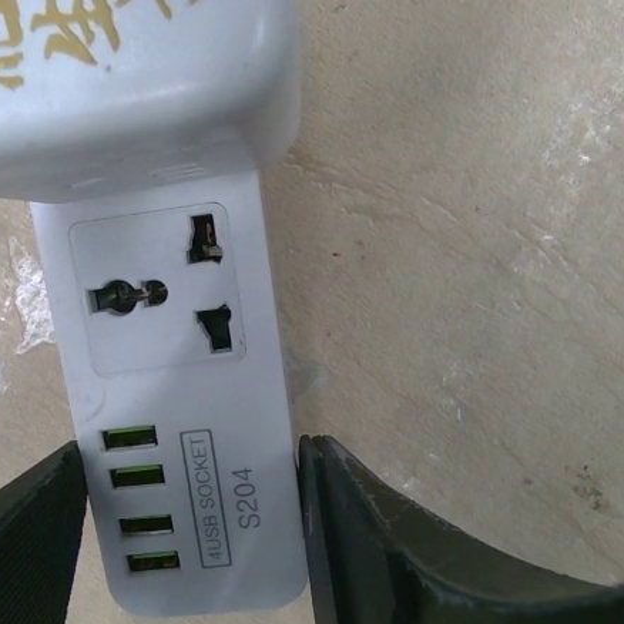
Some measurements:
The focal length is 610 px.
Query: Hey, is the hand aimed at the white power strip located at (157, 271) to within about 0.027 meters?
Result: No.
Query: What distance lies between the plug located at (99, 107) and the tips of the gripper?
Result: Close to 0.097 meters.
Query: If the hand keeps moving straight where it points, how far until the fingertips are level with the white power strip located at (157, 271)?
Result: Around 0.015 meters to go.
